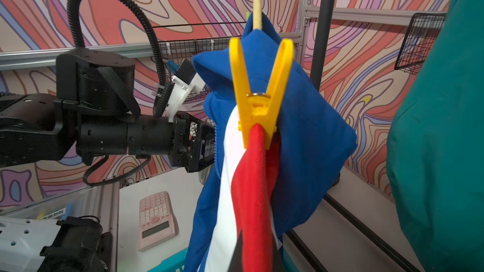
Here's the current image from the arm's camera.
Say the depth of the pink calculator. 481 mm
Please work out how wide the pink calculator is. 85 mm
